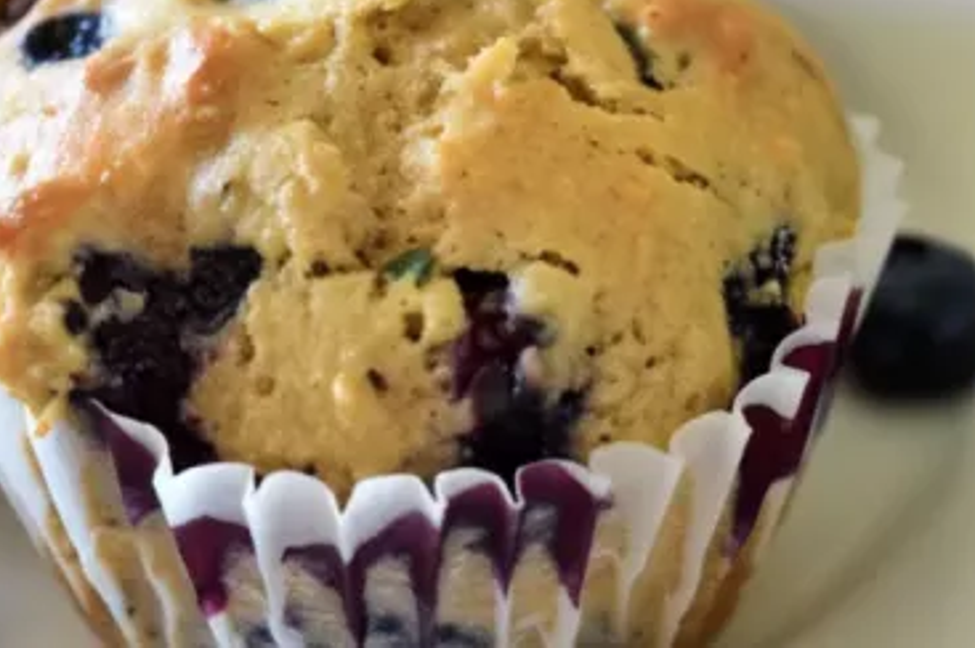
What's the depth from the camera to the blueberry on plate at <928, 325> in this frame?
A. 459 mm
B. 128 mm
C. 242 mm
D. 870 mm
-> C. 242 mm
